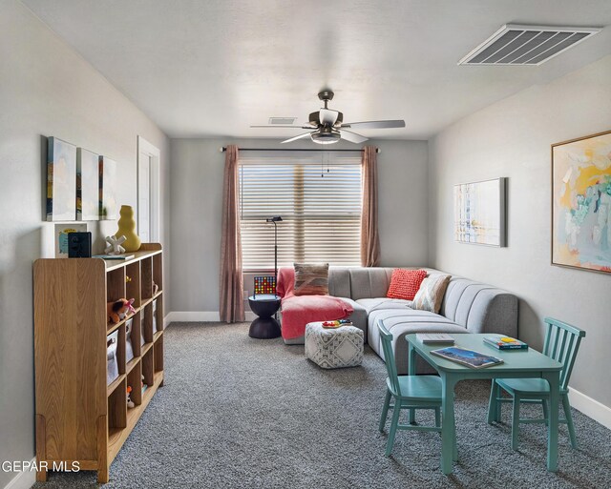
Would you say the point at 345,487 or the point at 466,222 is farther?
the point at 466,222

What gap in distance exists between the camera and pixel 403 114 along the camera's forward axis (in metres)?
4.86

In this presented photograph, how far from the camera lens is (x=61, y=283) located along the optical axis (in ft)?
7.95

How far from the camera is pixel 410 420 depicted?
3004 millimetres

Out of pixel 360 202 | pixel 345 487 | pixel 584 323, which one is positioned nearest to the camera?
pixel 345 487

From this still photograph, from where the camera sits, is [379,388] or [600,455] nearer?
[600,455]

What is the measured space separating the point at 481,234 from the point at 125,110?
3827 millimetres

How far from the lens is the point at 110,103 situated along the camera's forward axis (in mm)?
3732

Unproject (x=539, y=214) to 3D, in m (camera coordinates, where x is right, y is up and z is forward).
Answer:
(2.01, 0.25, 3.74)

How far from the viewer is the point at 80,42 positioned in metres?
2.85

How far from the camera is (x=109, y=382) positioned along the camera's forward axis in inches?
103

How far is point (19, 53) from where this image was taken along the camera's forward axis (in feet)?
7.55

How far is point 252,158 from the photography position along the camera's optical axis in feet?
20.2

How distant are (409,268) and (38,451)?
15.6 ft

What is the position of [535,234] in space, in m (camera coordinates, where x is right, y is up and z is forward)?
(2.01, 0.09, 3.80)

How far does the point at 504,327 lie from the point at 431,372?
787 mm

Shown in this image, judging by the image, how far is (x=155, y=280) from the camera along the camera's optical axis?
3.87 m

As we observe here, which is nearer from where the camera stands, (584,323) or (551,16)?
(551,16)

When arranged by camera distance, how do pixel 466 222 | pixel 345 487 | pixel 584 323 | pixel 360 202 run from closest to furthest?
pixel 345 487
pixel 584 323
pixel 466 222
pixel 360 202

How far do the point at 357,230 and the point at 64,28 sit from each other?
451 centimetres

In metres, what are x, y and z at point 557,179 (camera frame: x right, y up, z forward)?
(2.02, 0.52, 3.49)

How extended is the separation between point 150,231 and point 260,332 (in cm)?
185

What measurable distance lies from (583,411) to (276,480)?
2.38 m
